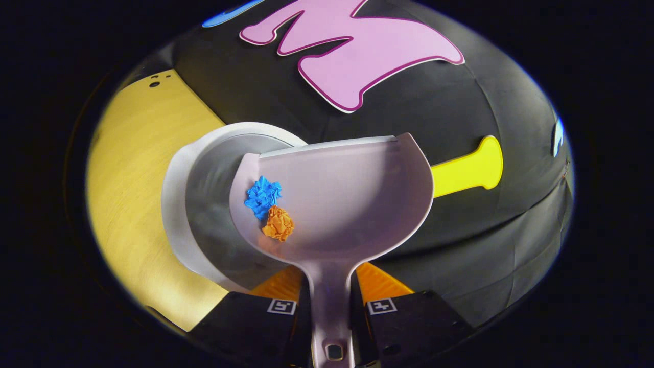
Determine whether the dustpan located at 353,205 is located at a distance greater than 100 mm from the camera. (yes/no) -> yes
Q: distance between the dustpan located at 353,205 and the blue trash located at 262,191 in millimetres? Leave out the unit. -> 97
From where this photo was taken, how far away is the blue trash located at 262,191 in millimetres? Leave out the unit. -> 167
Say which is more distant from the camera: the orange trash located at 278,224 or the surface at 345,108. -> surface at 345,108
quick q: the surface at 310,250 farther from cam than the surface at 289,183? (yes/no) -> no
